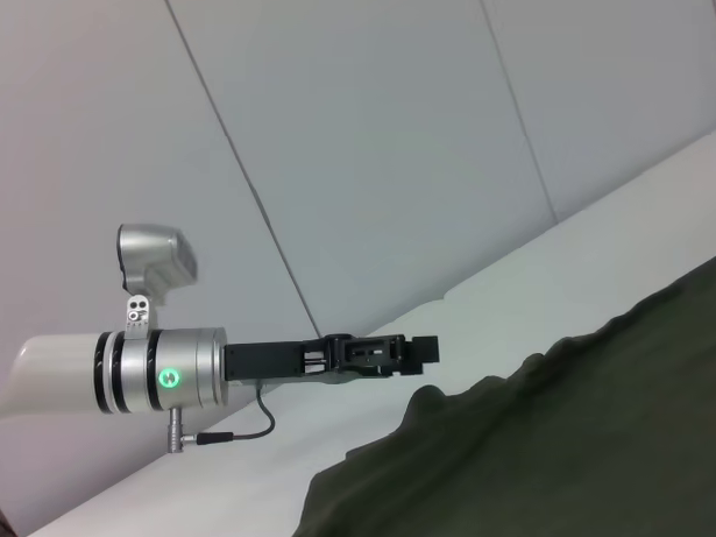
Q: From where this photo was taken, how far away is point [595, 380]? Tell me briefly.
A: Around 55.0 cm.
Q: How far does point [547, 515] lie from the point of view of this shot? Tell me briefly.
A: About 42.7 cm.
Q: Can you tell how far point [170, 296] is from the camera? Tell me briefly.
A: Depth: 81.3 cm.
